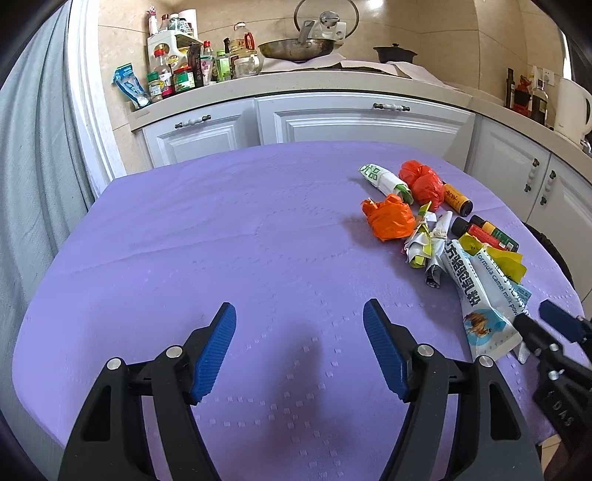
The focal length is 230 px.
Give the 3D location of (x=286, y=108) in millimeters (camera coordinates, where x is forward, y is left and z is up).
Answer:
(527, 34, 377)

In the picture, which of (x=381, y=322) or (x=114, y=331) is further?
(x=114, y=331)

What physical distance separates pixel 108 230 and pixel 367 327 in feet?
1.195

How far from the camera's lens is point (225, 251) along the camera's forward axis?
20.8 cm

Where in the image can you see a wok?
(296, 47)

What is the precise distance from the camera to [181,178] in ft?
1.162

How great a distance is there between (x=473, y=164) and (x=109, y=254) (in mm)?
1083

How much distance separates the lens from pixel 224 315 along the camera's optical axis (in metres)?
0.102

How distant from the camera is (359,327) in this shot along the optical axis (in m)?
0.144

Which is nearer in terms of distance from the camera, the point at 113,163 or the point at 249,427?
the point at 249,427

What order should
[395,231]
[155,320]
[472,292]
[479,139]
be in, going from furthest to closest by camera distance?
[479,139], [395,231], [155,320], [472,292]

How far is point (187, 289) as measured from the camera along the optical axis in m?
0.176

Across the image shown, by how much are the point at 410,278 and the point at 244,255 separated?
147 millimetres

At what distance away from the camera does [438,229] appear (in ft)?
0.641

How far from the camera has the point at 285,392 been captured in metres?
0.114

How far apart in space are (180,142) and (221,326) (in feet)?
2.283

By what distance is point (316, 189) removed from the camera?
28.6 cm

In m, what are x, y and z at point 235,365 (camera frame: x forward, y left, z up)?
(0.127, 0.040, -0.075)
